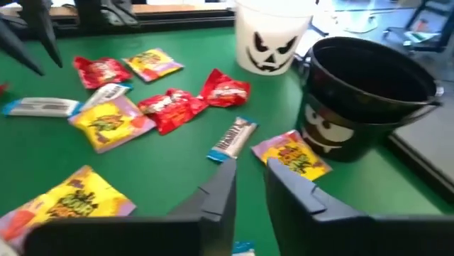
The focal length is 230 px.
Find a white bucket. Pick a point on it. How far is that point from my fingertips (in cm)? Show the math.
Where the fingertips would meet: at (253, 168), depth ≈ 10.9 cm
White bucket: at (272, 20), depth ≈ 36.2 cm
Forward = object depth - fingertip depth = 36.2 - 10.9 = 25.3 cm
Right of the fingertips ≈ 5.3 cm
Down from the fingertips ≈ -18.8 cm
Distance = √(forward² + right² + down²) = √(25.3² + 5.3² + (-18.8)²) = 32.0 cm
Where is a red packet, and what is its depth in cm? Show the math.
Position in the image: (224, 92)
Opposite edges: (205, 83), (245, 101)
Size in pixels = √((245 - 205)² + (101 - 83)²) = 44 px
Actual size ≈ 7.4 cm
Distance from the camera = focal length · actual size / size in pixels = 230 · 7.4 / 44 = 38.7 cm
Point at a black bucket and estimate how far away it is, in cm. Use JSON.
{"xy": [366, 81], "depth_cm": 33.7}
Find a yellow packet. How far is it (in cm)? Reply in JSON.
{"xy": [286, 148], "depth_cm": 30.2}
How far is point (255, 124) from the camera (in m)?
0.34
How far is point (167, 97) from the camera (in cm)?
35.1
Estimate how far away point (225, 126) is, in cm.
33.3
